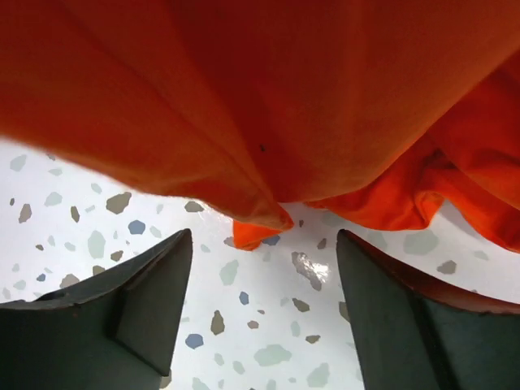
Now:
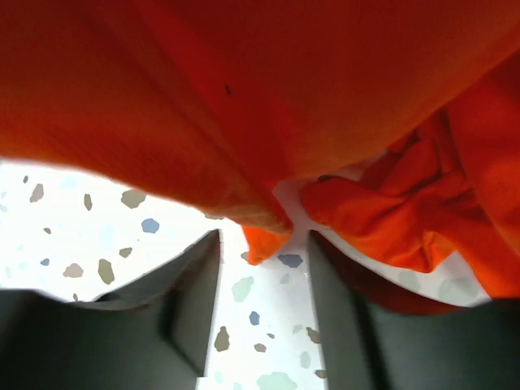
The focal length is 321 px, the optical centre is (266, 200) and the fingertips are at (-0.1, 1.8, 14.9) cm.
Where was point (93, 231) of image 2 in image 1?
[83, 241]
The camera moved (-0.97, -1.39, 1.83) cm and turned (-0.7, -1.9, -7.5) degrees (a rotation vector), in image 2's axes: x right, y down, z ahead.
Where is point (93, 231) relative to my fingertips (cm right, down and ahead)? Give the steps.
In image 1: (83, 241)
Lens distortion: small
With the camera's turn undone = (83, 241) rotated by (0.7, 1.9, 7.5) degrees = (94, 213)
Disparity in y = 213 − 231 = -18 px
Pixels from centre = 213 − 200 = 13 px
Depth = (focal length × move down − pixels from centre × move ahead) ÷ disparity = (321 × (-1.39) − 13 × 1.83) ÷ (-18) = (-446.19 − 23.79) ÷ (-18) = -469.98 ÷ (-18) = 26.1 cm
Right of the camera ≈ -14.3 cm
Down from the camera ≈ 2.6 cm
From the fingertips = (right, down, depth) − fingertips = (-14.3, 2.6, 26.1) − (-0.1, 1.8, 14.9) = (-14.2, 0.8, 11.2) cm
If I closed now, would that point be between the fingertips? no
